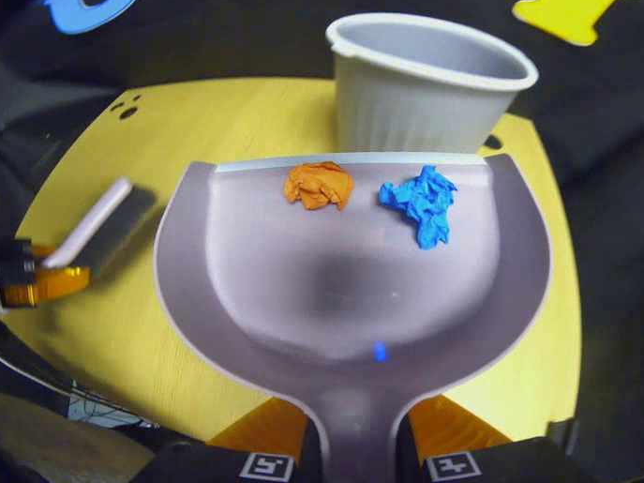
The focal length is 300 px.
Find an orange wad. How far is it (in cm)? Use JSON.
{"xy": [319, 186], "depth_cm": 18.0}
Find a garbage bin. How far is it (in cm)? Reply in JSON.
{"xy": [426, 88], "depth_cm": 19.8}
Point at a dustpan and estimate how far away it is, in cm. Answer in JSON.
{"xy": [356, 279], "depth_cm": 17.3}
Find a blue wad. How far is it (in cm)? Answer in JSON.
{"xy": [422, 203], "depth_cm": 17.4}
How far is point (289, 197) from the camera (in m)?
0.18
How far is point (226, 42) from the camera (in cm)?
43.0
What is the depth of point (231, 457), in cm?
6.3
